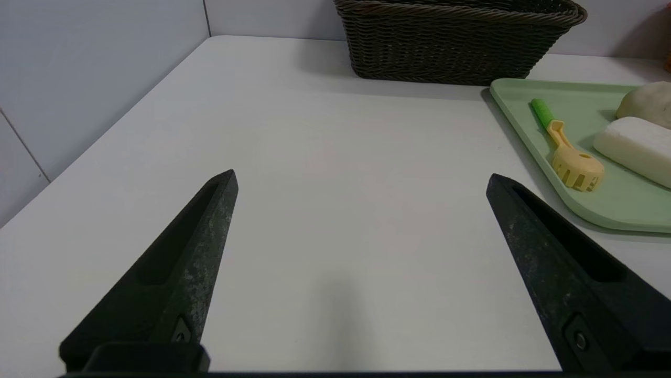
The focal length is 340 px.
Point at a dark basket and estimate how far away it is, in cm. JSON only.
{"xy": [456, 42], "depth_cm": 40.3}
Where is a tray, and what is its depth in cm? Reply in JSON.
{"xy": [576, 209], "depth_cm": 26.3}
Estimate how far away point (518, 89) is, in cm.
44.1
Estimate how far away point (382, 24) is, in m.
0.387
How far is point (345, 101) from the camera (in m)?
0.403
